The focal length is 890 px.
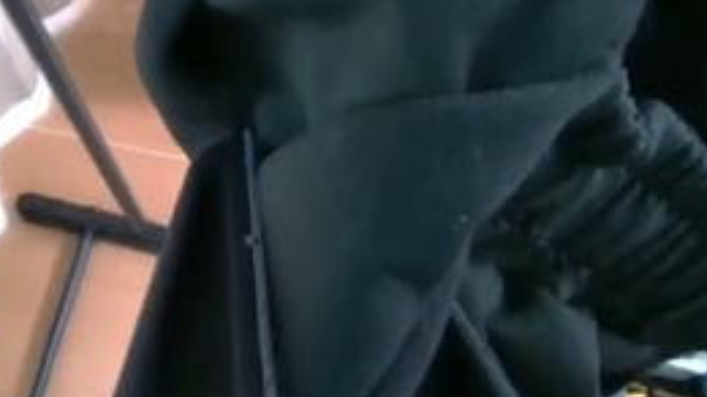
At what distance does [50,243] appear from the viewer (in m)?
1.311

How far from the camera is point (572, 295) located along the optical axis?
158 mm

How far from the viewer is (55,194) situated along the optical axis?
1.336m

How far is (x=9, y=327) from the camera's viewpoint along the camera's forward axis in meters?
1.263

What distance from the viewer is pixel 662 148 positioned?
0.466 feet

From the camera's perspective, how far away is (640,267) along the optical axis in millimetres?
158

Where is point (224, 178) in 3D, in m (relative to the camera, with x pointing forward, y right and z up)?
(0.118, -0.018, 0.003)

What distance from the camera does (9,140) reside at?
136.2 centimetres

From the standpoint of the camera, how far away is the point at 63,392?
48.68 inches

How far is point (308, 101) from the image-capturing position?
115 millimetres
